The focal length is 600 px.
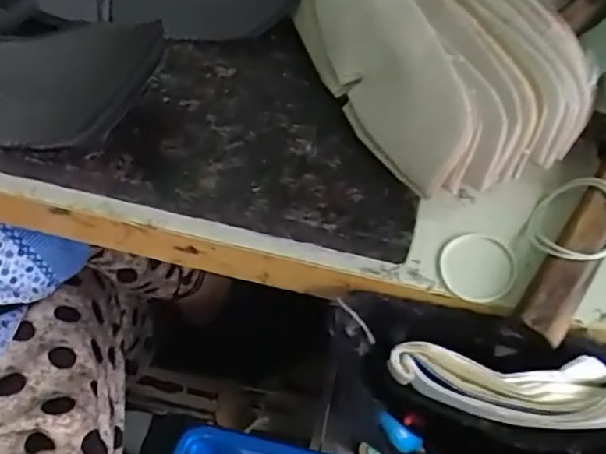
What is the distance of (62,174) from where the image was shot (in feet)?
1.123

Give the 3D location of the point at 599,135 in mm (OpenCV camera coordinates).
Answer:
(183, -57, 364)

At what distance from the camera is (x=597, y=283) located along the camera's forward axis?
321 mm

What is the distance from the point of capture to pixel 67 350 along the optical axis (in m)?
0.485

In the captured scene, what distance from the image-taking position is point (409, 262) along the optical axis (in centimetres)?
33.1

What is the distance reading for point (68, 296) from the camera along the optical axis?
1.763 feet

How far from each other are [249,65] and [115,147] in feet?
0.324

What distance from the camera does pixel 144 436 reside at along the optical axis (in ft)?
3.400

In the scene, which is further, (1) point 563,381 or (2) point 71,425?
(2) point 71,425

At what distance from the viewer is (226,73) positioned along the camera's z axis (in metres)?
0.379

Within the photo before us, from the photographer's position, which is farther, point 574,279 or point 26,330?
point 26,330

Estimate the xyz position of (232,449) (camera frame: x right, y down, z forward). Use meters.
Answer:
(-0.068, 0.217, 0.592)

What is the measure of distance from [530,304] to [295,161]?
148 mm

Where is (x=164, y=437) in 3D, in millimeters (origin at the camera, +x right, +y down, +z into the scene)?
(-233, 354, 1030)

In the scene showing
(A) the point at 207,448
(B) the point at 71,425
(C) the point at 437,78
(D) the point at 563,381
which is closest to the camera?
(D) the point at 563,381

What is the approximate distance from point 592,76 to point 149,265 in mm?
446

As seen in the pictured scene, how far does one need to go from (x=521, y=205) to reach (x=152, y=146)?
0.218m

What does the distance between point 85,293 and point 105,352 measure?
5.9 cm

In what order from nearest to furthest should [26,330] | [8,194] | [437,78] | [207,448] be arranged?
[437,78] → [8,194] → [26,330] → [207,448]

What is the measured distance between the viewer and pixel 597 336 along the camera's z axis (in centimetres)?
31.7

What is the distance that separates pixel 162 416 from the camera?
1.042m

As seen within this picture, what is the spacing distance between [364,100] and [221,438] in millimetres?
378

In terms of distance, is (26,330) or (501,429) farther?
(26,330)
